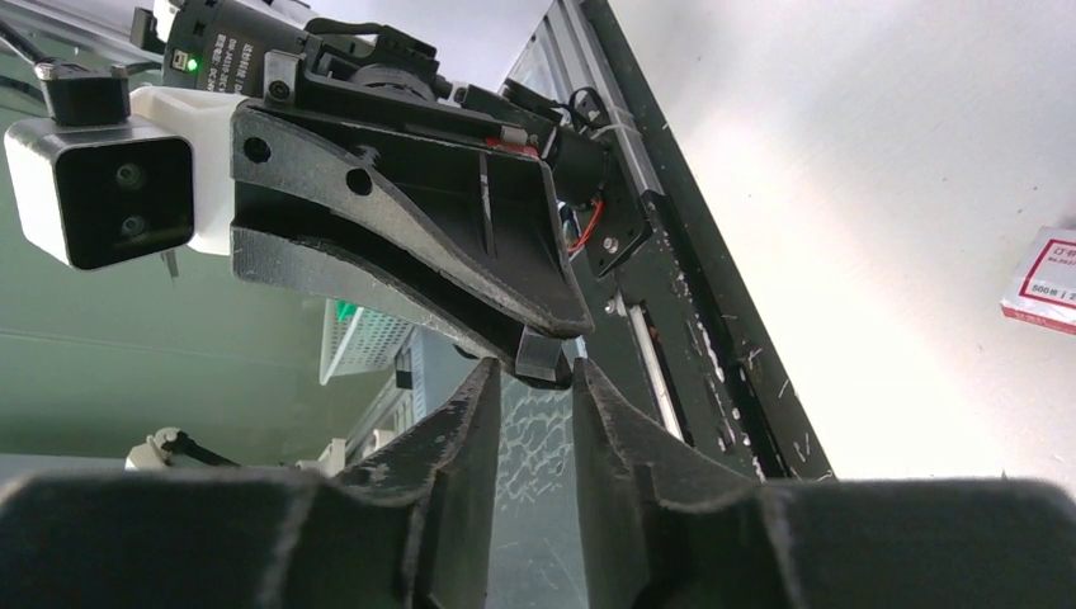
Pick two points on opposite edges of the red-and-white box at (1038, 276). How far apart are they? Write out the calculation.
Real size: about 3.8 cm
Opposite edges: (1038, 234), (1038, 324)
Apparent size = 324 - 234 = 90 px
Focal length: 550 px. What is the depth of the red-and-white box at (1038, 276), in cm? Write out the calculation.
Depth = focal length * real size / apparent size = 550 * 3.8 / 90 = 23.2 cm
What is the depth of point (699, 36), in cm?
45.0
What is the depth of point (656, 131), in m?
0.477
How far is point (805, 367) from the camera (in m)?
0.316
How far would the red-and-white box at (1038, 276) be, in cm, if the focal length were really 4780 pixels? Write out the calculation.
Depth = focal length * real size / apparent size = 4780 * 3.8 / 90 = 201.8 cm
